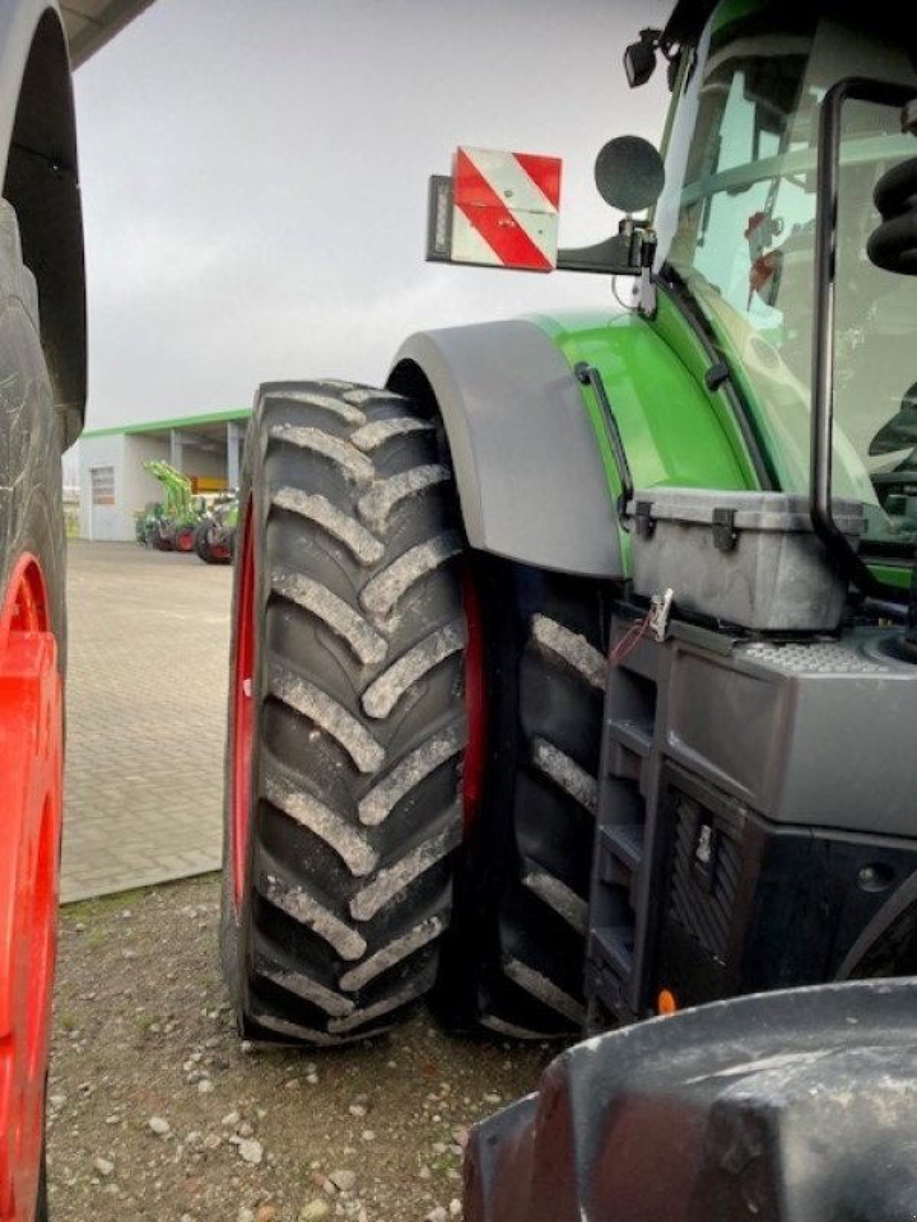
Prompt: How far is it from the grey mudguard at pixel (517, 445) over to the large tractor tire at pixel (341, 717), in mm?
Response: about 956 millimeters

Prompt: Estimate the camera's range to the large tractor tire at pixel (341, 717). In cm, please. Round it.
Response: about 446 centimeters

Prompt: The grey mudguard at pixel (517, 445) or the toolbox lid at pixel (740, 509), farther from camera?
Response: the grey mudguard

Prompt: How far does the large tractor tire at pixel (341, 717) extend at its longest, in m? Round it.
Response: about 1.93 meters

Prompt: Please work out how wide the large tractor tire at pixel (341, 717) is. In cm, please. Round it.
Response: about 69 centimeters

